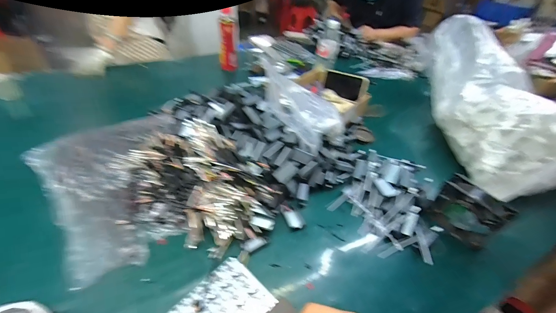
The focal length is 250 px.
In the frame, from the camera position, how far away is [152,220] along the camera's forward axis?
51.3 cm

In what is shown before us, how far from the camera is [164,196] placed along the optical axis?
516mm

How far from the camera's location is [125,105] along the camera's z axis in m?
1.30

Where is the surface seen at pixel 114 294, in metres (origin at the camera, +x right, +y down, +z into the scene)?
(-0.269, 0.228, 0.417)

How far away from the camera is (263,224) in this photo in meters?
0.51

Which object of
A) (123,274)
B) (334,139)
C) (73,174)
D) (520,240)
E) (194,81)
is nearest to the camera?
(123,274)

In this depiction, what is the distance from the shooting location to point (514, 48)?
129.0cm

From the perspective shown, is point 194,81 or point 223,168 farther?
point 194,81

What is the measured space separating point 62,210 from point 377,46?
55.12 inches

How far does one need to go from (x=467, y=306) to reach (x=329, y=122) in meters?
0.43

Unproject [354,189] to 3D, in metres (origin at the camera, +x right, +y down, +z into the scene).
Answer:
(0.187, 0.082, 0.619)

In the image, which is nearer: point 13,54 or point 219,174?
point 219,174

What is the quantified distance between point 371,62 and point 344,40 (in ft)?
0.54

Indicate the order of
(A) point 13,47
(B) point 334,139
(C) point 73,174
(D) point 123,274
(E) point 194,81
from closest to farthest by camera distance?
(D) point 123,274 < (C) point 73,174 < (B) point 334,139 < (E) point 194,81 < (A) point 13,47

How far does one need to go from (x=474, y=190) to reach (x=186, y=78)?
1.22 m

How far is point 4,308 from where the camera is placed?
0.37 m

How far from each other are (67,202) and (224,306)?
37.8cm

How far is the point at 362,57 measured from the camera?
1.22 meters

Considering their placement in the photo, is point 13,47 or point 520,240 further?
point 13,47

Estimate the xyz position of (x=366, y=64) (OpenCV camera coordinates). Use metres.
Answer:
(0.420, -0.436, 1.190)

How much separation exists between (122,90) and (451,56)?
1.41 meters

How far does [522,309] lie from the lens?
0.64m

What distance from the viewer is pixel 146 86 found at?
1.33m
